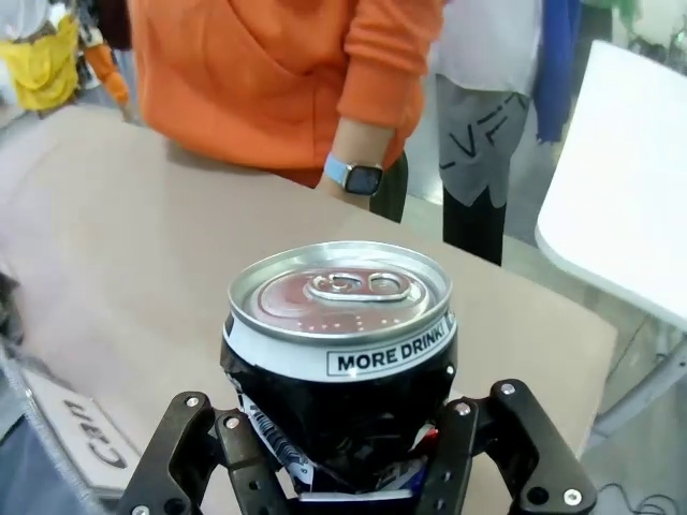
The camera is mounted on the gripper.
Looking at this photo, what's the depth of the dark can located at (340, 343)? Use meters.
about 0.096 meters
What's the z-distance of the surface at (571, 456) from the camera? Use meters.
about 0.083 meters
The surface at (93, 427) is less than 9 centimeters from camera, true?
no
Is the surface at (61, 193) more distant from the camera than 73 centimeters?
no
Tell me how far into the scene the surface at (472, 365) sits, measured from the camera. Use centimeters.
about 25.5 centimeters
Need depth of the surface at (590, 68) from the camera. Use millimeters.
about 665 millimeters
